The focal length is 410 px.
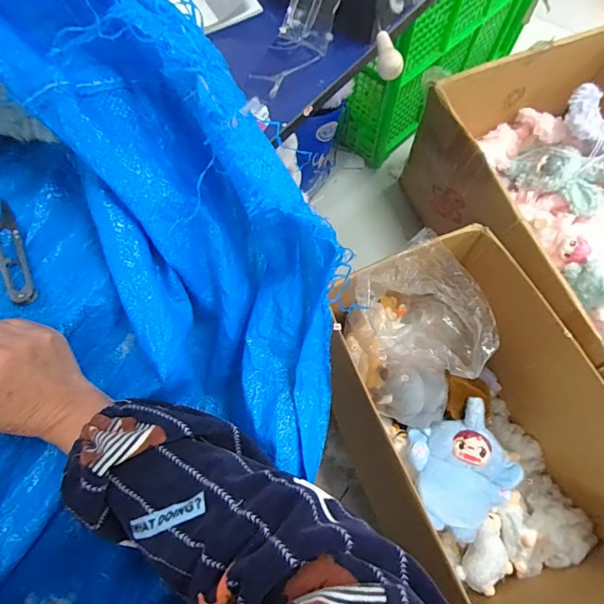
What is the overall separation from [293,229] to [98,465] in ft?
0.768

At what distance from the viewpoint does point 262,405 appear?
38.9cm

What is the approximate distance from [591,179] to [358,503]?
79.3 cm

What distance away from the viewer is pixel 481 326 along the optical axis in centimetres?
60.5

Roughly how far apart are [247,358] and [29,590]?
317 mm

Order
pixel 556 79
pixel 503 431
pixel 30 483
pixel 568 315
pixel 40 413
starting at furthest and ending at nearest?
pixel 556 79 > pixel 503 431 > pixel 568 315 > pixel 30 483 > pixel 40 413

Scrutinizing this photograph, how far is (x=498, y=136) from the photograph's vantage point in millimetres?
944

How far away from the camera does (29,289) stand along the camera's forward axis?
0.320 m

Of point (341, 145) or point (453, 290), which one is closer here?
point (453, 290)

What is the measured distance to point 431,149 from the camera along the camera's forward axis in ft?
2.744

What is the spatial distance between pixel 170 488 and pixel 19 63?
31.8 centimetres

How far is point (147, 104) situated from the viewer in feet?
1.073

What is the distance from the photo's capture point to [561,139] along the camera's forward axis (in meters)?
0.896

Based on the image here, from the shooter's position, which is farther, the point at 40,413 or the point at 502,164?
the point at 502,164

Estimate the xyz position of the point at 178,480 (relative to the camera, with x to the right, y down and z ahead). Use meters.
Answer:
(-0.087, 0.125, 0.275)

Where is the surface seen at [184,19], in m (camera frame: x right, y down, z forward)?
(-0.072, -0.172, 0.256)

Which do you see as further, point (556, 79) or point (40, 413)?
point (556, 79)

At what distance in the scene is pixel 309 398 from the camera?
0.391m

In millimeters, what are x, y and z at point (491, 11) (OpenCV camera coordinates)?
(406, -620, 908)

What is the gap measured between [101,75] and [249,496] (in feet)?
1.070

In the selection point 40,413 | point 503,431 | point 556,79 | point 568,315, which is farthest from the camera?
point 556,79

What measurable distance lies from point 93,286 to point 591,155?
0.966 metres

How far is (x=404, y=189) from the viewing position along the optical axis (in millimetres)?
998
